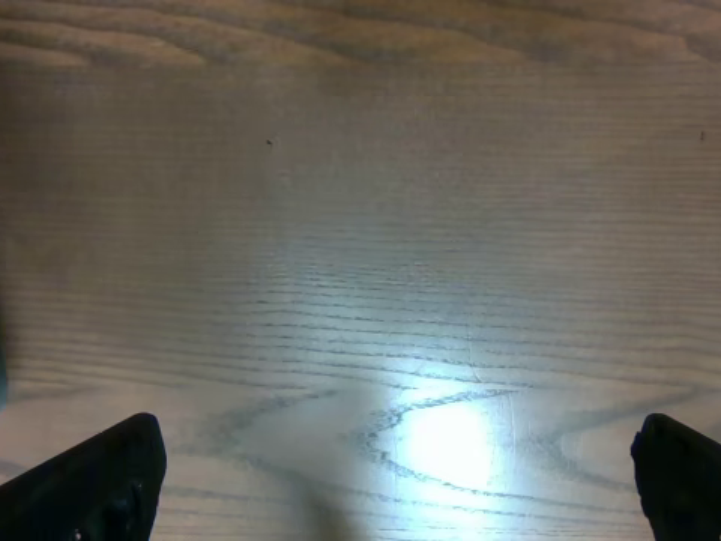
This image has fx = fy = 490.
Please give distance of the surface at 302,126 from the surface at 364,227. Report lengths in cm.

That's roughly 6.2cm.

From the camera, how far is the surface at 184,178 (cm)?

Around 27.0cm.

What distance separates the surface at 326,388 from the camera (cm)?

Somewhere near 29.4cm.

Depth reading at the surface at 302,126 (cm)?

25.8cm or so.

